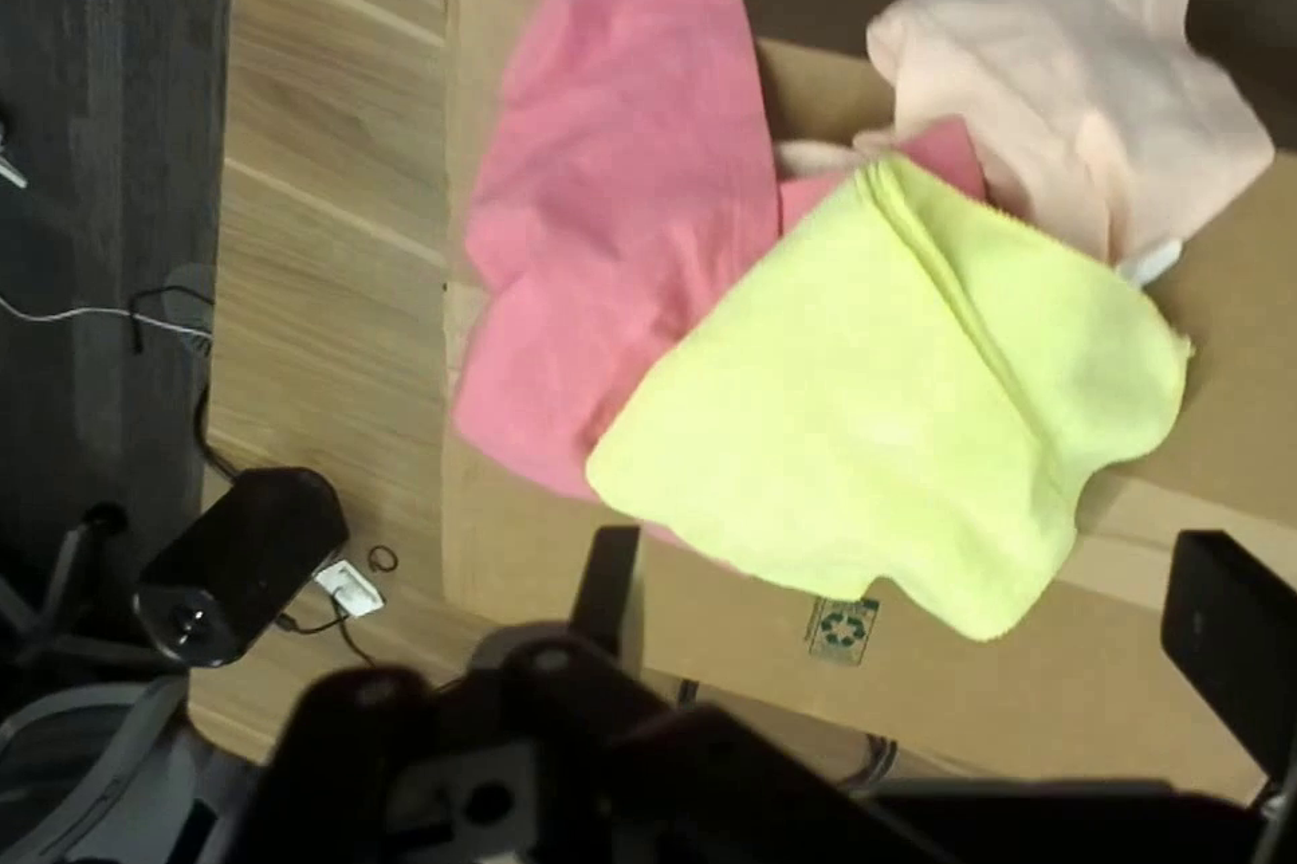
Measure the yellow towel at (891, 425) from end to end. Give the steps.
Actual span ≈ 17.7 cm
Edge pixels: (777, 582), (1033, 230)
Apparent span = sqrt((1033 - 777)^2 + (582 - 230)^2) = 435 px
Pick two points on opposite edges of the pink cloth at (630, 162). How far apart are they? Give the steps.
Actual span ≈ 17.8 cm
Edge pixels: (460, 380), (746, 15)
Apparent span = sqrt((746 - 460)^2 + (380 - 15)^2) = 464 px
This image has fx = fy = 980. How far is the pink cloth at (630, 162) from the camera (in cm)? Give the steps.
Distance = focal length * actual span / apparent span = 980 * 17.8 / 464 = 37.6 cm
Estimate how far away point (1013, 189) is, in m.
0.348
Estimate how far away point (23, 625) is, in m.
2.246
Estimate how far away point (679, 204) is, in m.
0.363
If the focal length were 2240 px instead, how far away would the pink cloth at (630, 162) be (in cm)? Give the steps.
Distance = focal length * actual span / apparent span = 2240 * 17.8 / 464 = 85.9 cm
